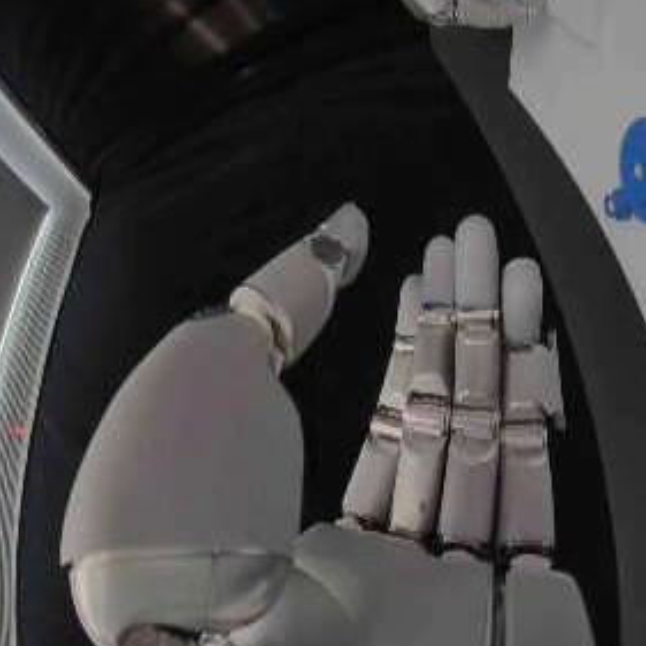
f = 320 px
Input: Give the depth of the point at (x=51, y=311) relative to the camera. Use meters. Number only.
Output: 1.145
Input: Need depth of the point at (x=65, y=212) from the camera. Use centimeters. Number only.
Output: 131.6
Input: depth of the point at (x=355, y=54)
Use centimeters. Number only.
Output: 109.3
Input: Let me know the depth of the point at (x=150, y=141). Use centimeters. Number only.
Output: 132.4
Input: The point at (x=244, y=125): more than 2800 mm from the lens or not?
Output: No.
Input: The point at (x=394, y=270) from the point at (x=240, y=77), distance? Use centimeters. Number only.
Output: 100.2
